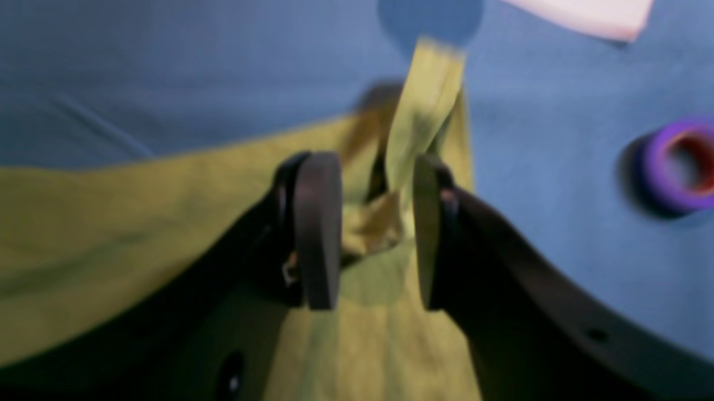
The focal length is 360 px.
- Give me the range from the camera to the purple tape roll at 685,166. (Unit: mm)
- About 199mm from the camera.
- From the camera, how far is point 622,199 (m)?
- Somewhere near 0.201m.
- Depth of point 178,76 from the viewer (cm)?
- About 21.7cm.
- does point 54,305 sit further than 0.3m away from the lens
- nope
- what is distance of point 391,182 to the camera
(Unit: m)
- Roughly 0.187m from the viewpoint.
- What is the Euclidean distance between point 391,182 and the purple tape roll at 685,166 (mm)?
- Close to 174mm.
